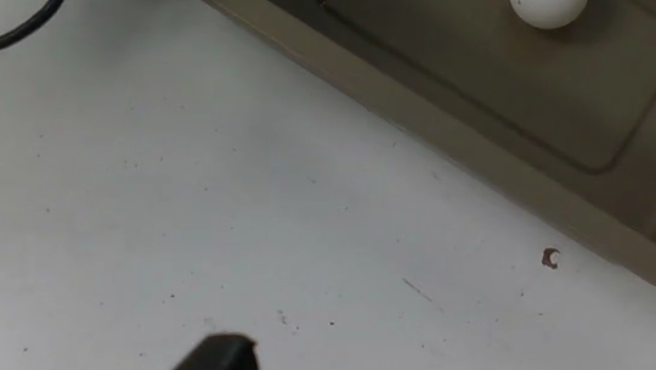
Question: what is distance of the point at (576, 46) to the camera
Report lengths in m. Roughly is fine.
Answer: 0.56 m

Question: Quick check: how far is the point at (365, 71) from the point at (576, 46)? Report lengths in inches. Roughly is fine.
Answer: 6 in

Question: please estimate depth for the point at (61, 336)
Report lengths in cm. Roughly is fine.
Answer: 50 cm

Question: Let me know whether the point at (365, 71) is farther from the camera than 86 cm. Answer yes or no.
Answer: no

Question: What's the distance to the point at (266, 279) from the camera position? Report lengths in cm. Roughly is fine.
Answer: 51 cm

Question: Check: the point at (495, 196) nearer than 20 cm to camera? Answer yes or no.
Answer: no

